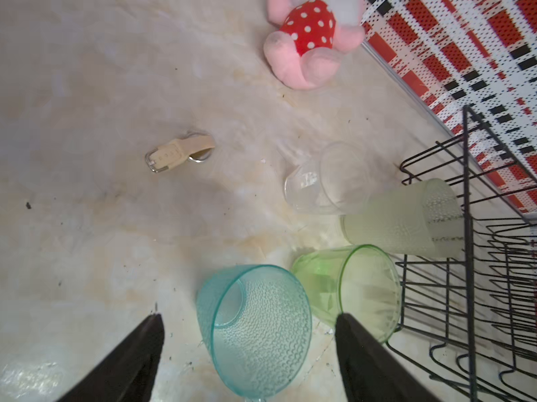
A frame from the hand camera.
Q1. I want to know the distance between the gripper fingertips and the pink plush.
A1. 294 mm

Q2. To line the hand up with the beige strap, how far left or right, and how far up or down?
A2. 70 mm left / 28 mm up

Q3. What distance along the pointing axis separates the jaws from the beige strap?
A3. 145 mm

